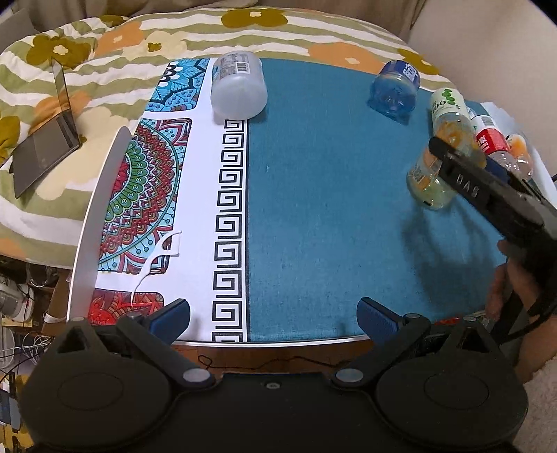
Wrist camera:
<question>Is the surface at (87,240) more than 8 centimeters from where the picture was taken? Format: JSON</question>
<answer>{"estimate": true}</answer>
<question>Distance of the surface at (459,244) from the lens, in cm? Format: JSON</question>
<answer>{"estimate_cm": 23.1}</answer>
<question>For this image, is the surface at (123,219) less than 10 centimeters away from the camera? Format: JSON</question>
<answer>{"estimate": false}</answer>
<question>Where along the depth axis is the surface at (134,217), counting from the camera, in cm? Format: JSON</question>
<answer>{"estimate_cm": 19.9}</answer>
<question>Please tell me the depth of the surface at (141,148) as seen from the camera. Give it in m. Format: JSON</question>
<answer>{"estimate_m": 0.227}</answer>
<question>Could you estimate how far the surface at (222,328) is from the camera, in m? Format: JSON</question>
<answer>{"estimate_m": 0.175}</answer>
